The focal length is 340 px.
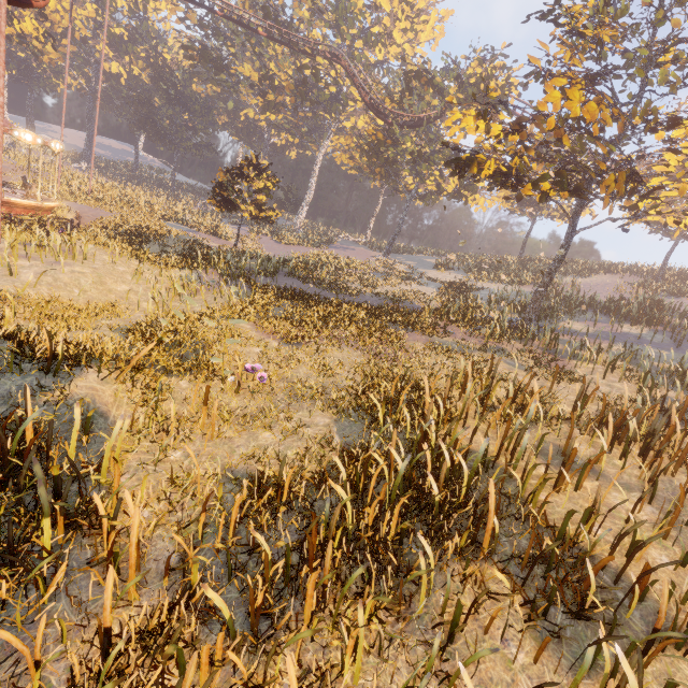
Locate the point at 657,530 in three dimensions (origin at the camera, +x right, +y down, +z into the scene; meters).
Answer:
(4.87, 2.90, 5.35)

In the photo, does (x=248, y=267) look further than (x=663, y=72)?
Yes

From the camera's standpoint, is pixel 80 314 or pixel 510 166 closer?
pixel 80 314

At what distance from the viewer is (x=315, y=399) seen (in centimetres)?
896

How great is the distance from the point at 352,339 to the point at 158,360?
21.1 feet

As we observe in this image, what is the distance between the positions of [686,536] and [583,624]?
327 centimetres

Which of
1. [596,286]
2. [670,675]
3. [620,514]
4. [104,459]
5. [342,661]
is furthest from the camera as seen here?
[596,286]

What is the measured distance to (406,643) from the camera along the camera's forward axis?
3.61 meters

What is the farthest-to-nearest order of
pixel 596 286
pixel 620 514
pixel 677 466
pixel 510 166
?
pixel 596 286
pixel 510 166
pixel 677 466
pixel 620 514

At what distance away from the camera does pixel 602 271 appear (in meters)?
35.4

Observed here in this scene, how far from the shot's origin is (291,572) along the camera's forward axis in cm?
447

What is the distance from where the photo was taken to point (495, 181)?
14.3 metres

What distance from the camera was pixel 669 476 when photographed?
24.3 feet

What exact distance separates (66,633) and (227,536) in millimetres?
1841

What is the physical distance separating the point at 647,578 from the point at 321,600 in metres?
3.99

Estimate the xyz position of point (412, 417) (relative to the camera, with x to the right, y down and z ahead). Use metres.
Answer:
(1.68, 1.81, 8.45)

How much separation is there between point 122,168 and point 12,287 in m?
76.1

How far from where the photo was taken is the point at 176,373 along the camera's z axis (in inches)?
351

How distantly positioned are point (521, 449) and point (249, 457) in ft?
16.8

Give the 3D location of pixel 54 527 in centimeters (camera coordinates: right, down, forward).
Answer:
(-376, 238, 446)

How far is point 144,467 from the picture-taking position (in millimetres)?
5789

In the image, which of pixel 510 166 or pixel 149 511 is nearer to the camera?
pixel 149 511

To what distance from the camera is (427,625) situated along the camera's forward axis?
3986 mm
